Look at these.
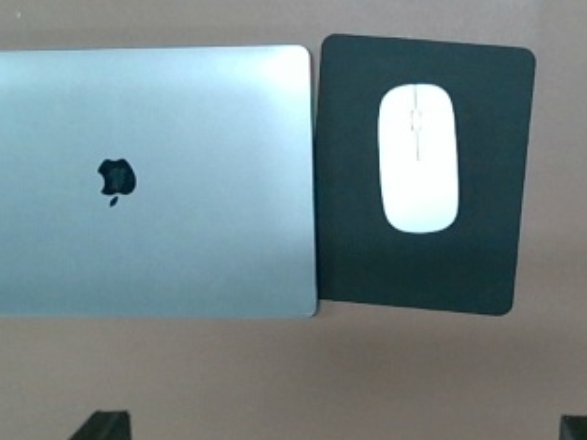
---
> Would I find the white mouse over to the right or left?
Right
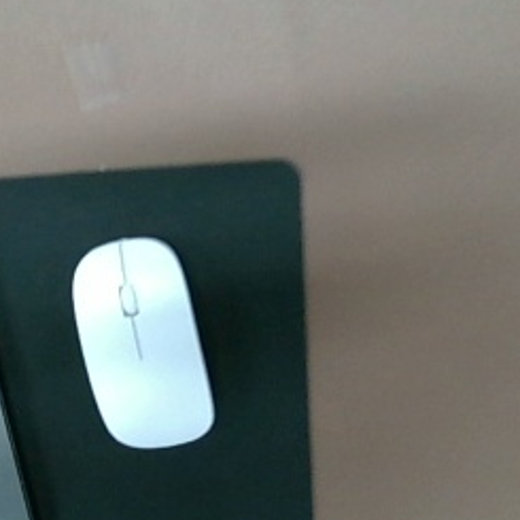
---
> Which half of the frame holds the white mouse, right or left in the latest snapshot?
Left
